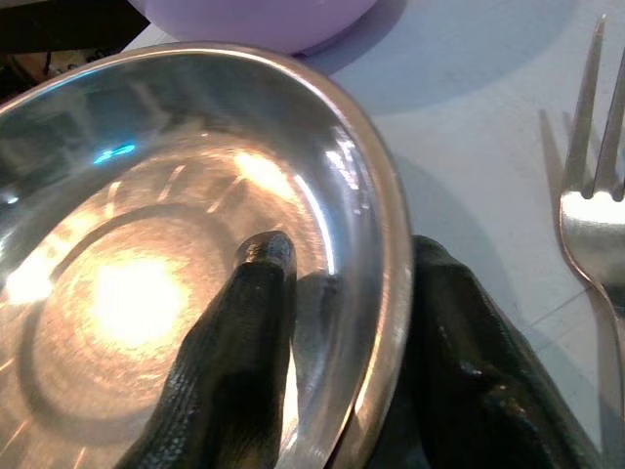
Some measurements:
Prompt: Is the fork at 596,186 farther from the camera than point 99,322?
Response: no

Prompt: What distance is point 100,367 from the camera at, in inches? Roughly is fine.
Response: Looks like 5 in.

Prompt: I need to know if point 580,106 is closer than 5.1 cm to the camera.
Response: no

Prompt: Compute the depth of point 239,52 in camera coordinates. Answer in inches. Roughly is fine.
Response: Its depth is about 5 in.

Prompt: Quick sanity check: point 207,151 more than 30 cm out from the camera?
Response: no

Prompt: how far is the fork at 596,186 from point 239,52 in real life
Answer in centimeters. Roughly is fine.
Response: They're about 11 cm apart.

